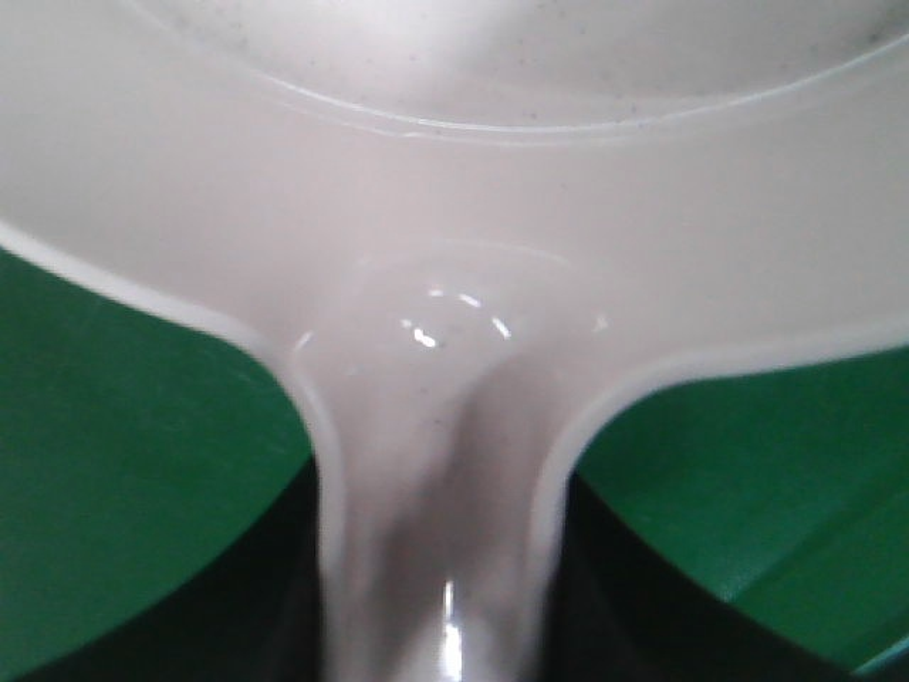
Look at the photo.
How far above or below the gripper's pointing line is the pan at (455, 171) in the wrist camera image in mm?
up 49
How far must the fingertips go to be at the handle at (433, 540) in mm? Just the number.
24
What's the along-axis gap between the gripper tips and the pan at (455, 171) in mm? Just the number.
28
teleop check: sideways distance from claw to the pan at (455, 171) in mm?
right 4
